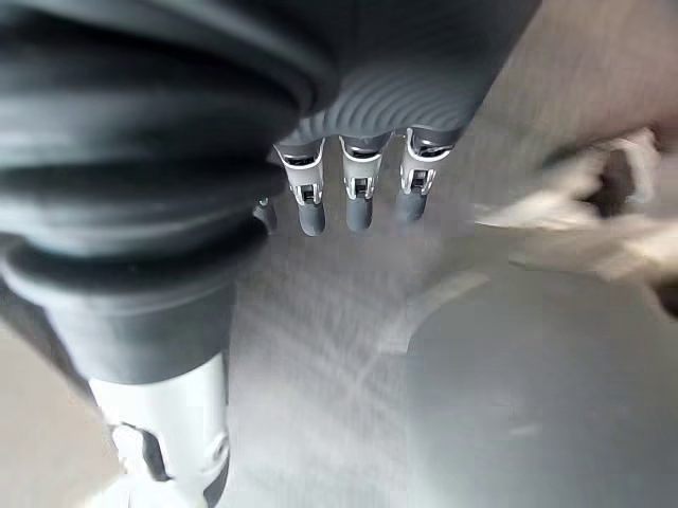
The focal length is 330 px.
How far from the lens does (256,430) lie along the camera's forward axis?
903 millimetres

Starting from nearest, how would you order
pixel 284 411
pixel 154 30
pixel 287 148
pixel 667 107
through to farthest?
pixel 154 30
pixel 287 148
pixel 667 107
pixel 284 411

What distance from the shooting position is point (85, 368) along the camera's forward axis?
68mm

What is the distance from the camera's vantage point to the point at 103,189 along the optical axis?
0.049 metres

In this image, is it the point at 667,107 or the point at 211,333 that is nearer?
the point at 211,333

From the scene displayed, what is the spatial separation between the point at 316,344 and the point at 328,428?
0.222 m

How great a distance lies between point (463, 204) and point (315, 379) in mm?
511

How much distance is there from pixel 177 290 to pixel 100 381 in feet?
0.093

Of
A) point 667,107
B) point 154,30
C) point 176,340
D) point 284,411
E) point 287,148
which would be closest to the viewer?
point 154,30

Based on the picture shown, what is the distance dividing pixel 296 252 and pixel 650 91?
0.644 meters

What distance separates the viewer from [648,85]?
486 mm

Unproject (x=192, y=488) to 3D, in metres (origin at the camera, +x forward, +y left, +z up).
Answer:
(0.082, 0.032, -0.053)

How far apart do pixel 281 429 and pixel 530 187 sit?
30.86 inches

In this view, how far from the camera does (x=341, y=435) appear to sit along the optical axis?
817 mm

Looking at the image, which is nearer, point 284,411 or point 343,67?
point 343,67

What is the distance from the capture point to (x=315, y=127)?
3.79 inches

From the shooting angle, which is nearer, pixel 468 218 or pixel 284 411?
pixel 468 218

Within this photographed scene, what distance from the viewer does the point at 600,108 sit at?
1.680 feet

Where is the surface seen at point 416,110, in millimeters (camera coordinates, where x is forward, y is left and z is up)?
(97, -27, 47)

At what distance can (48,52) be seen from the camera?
0.135ft

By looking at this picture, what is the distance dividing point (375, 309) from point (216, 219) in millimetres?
667

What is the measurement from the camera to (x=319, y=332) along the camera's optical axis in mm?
768

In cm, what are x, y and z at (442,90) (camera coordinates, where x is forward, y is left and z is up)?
(9.1, -3.3, 4.9)
